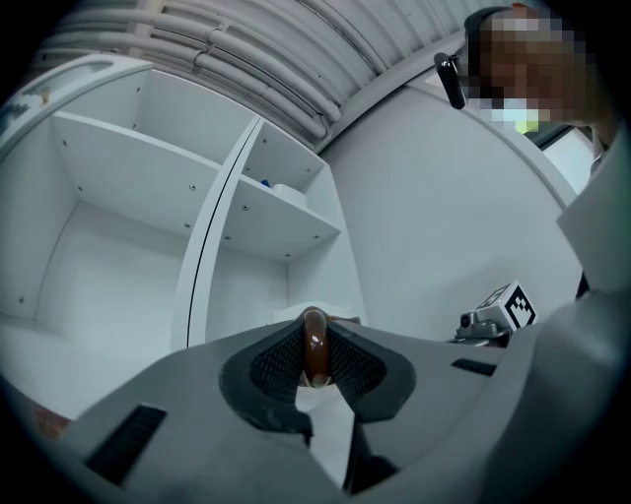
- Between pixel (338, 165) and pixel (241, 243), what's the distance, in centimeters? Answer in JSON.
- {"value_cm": 97.2}
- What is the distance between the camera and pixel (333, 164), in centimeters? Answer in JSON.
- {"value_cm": 107.2}
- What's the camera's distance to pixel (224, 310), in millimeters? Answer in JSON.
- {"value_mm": 322}
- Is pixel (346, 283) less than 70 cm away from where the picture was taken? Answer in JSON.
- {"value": true}
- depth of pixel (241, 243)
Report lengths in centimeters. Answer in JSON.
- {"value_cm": 37.5}
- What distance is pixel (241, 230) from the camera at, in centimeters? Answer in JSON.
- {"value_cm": 32.7}
